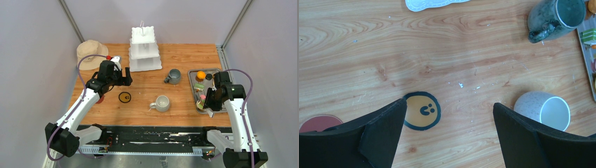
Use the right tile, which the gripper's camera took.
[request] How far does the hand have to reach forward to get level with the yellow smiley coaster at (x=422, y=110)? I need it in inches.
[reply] 3.3 in
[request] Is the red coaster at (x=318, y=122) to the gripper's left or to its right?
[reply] left
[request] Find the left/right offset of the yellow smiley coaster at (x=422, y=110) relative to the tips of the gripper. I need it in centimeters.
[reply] 5.9 cm to the left
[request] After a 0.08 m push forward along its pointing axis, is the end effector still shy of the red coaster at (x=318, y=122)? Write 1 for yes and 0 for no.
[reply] 0
